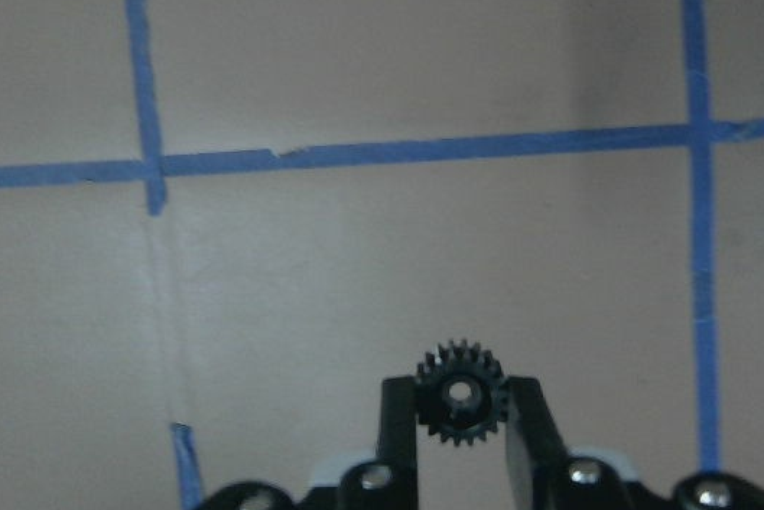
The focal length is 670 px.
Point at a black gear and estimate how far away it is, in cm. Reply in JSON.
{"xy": [462, 395], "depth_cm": 15.9}
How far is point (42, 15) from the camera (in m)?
0.299
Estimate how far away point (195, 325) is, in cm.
31.2
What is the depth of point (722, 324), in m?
0.304
